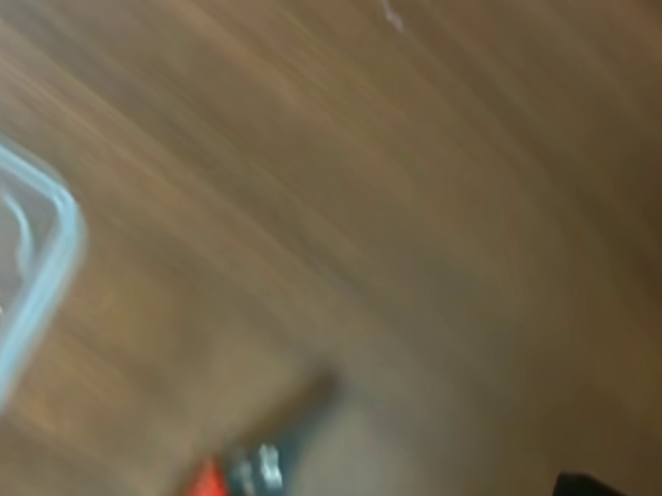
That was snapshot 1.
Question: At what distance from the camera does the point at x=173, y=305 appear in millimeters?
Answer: 309mm.

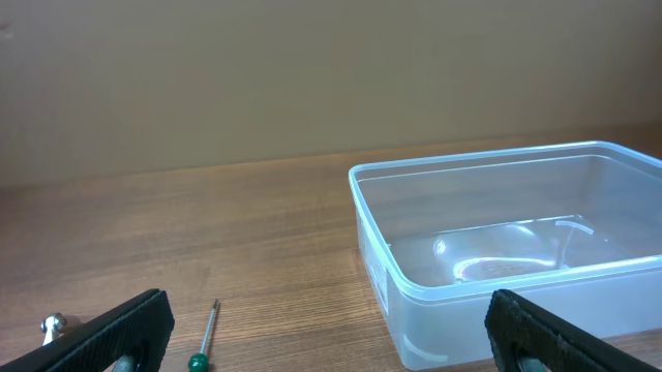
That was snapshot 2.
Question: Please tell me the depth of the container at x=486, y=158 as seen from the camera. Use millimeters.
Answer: 353mm.

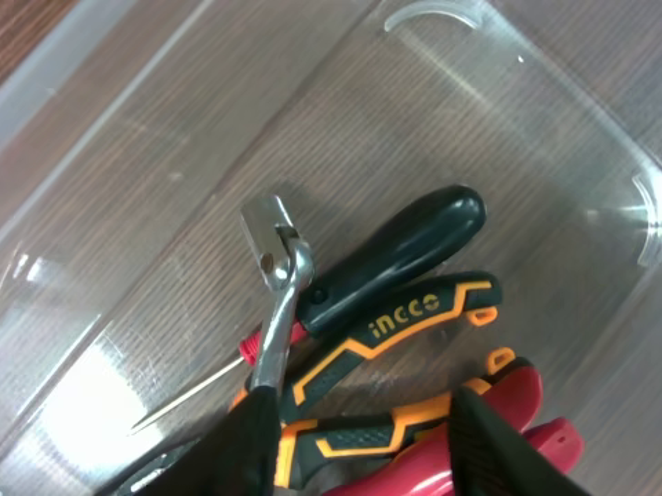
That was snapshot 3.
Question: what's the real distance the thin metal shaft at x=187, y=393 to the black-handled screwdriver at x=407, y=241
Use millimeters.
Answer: 95mm.

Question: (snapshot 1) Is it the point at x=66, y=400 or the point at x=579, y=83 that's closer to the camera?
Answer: The point at x=66, y=400.

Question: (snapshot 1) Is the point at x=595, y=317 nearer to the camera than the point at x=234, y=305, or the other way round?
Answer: The point at x=234, y=305.

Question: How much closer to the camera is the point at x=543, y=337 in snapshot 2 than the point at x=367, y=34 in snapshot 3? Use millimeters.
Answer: 93mm.

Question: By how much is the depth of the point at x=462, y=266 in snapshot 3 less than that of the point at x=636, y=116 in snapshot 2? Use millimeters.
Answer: 541mm.

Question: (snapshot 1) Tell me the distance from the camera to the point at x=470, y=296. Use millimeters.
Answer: 359mm.

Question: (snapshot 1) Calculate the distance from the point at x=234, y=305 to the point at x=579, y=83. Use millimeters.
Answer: 229mm.

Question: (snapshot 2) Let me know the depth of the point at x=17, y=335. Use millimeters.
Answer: 299mm.

